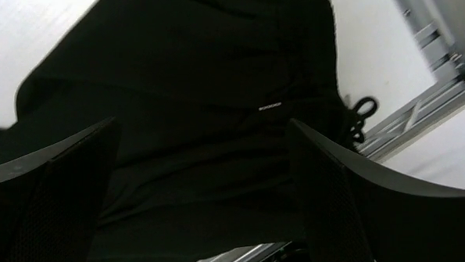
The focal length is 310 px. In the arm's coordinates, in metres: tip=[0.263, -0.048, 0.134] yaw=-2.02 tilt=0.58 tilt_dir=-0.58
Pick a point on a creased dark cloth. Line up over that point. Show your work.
Creased dark cloth: pixel (207, 51)
Going straight down, the gripper lands at: (196, 75)
Gap right in the image ≈ 0.008 m
Gap up in the image ≈ 0.018 m
Image right, in the arm's axes = (cos(yaw), sin(yaw)) = (cos(-2.02), sin(-2.02)) = (-0.434, -0.901)
Image up, in the arm's axes = (-sin(yaw), cos(yaw)) = (0.901, -0.434)
Move = gap right × image right + gap up × image up = 0.008 × (-0.434, -0.901) + 0.018 × (0.901, -0.434) = (0.013, -0.015) m
Target = tip + move = (0.263, -0.048) + (0.013, -0.015) = (0.276, -0.063) m
Distance to move = √(0.013² + (-0.015)²) = 0.01985 m
Lined up before the move (within 0.02 m)? 0.01985 < 0.02, so yes
